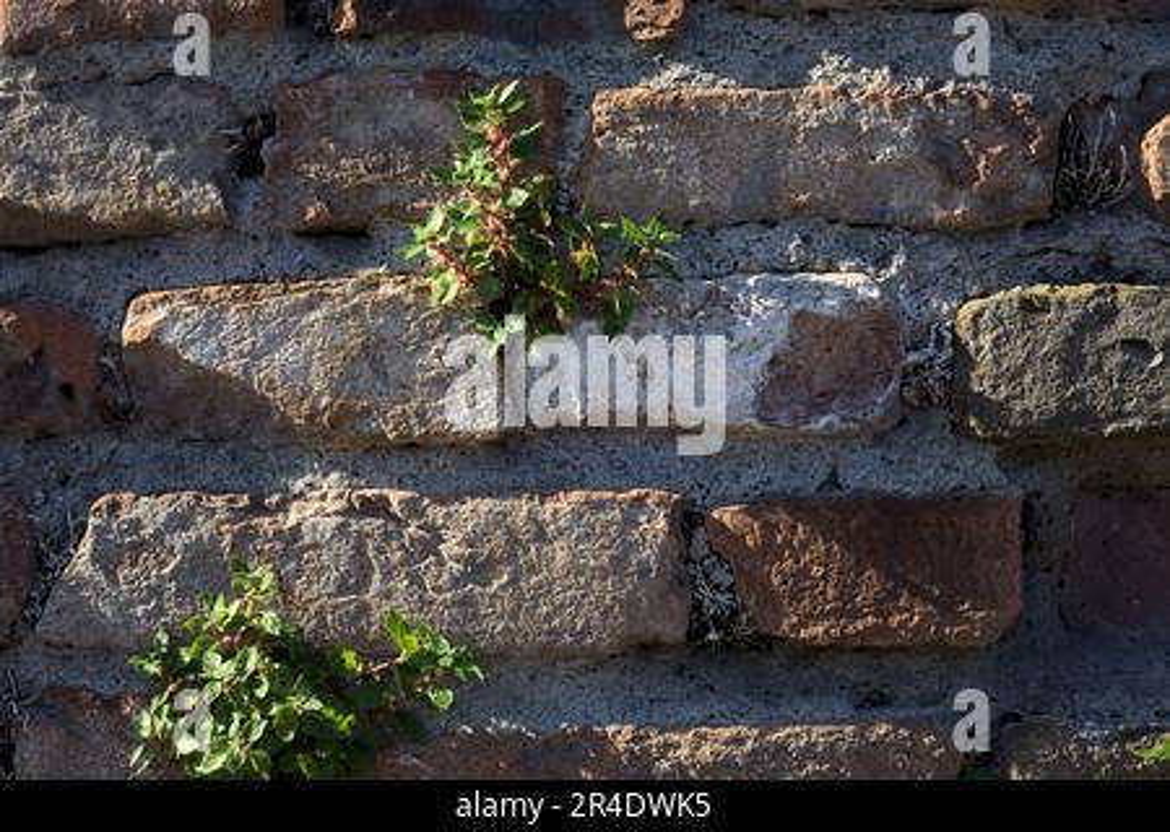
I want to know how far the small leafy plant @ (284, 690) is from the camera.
125 centimeters

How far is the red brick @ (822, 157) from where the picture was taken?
127 centimeters

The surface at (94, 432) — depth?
130 centimeters

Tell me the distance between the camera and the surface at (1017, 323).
126 centimeters

